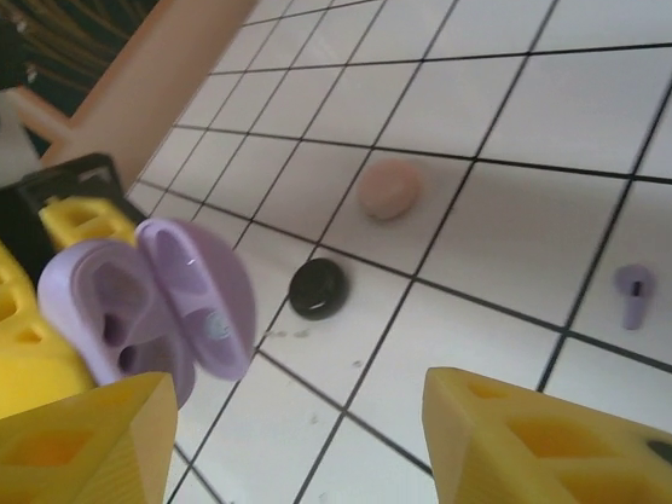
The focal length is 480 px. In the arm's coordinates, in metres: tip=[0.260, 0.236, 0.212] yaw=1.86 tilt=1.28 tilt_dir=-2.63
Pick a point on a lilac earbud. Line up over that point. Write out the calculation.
Lilac earbud: pixel (631, 293)
Going straight down, the gripper lands: below the image
Error right in the image ≈ 0.070 m
Error up in the image ≈ 0.093 m
Image right, in the arm's axes = (cos(yaw), sin(yaw)) = (cos(1.86), sin(1.86)) = (-0.285, 0.958)
Image up, in the arm's axes = (-sin(yaw), cos(yaw)) = (-0.958, -0.285)
Move = error right · image right + error up · image up = 0.070 · (-0.285, 0.958) + 0.093 · (-0.958, -0.285) = (-0.109, 0.041) m
Goal = tip + move = (0.260, 0.236) + (-0.109, 0.041) = (0.151, 0.277) m
Length of the move = √((-0.109)² + 0.041²) = 0.116 m
Lined up already (within 0.02 m)? 0.116 ≥ 0.02, so no
